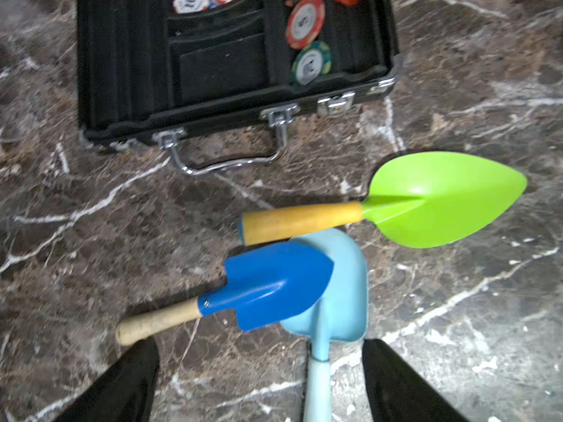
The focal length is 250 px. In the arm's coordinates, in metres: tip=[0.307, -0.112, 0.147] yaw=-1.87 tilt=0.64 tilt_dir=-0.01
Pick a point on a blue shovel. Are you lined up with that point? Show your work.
Blue shovel: pixel (278, 276)
Where the gripper would land if lowered vertically: (287, 292)
Offset right in the picture ~ -0.007 m
Offset up in the picture ~ 0.012 m
Picture right, in the arm's axes = (cos(yaw), sin(yaw)) = (cos(-1.87), sin(-1.87)) = (-0.295, -0.956)
Picture up, in the arm's axes = (-sin(yaw), cos(yaw)) = (0.956, -0.295)
Move = offset right * picture right + offset up * picture up = -0.007 * (-0.295, -0.956) + 0.012 * (0.956, -0.295) = (0.014, 0.003) m
Target = tip + move = (0.307, -0.112) + (0.014, 0.003) = (0.321, -0.109) m
Distance to move = sqrt(0.014**2 + 0.003**2) = 0.014 m
Lined up (within 0.02 m)? 0.014 < 0.02, so yes
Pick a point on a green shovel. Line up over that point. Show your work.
Green shovel: pixel (437, 193)
Where the gripper would land if lowered vertically: (287, 292)
Offset right in the picture ~ 0.123 m
Offset up in the picture ~ 0.075 m
Picture right, in the arm's axes = (cos(yaw), sin(yaw)) = (cos(-1.87), sin(-1.87)) = (-0.295, -0.956)
Picture up, in the arm's axes = (-sin(yaw), cos(yaw)) = (0.956, -0.295)
Move = offset right * picture right + offset up * picture up = 0.123 * (-0.295, -0.956) + 0.075 * (0.956, -0.295) = (0.035, -0.140) m
Target = tip + move = (0.307, -0.112) + (0.035, -0.140) = (0.342, -0.252) m
Distance to move = sqrt(0.035**2 + (-0.140)**2) = 0.144 m
Already lined up (within 0.02 m)? 0.144 >= 0.02, so no
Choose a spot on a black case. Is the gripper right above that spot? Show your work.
Black case: pixel (181, 76)
Where the gripper would land if lowered vertically: (287, 292)
Offset right in the picture ~ -0.104 m
Offset up in the picture ~ 0.199 m
Picture right, in the arm's axes = (cos(yaw), sin(yaw)) = (cos(-1.87), sin(-1.87)) = (-0.295, -0.956)
Picture up, in the arm's axes = (-sin(yaw), cos(yaw)) = (0.956, -0.295)
Move = offset right * picture right + offset up * picture up = -0.104 * (-0.295, -0.956) + 0.199 * (0.956, -0.295) = (0.221, 0.041) m
Target = tip + move = (0.307, -0.112) + (0.221, 0.041) = (0.528, -0.071) m
Distance to move = sqrt(0.221**2 + 0.041**2) = 0.225 m
Lined up (within 0.02 m)? 0.225 >= 0.02, so no
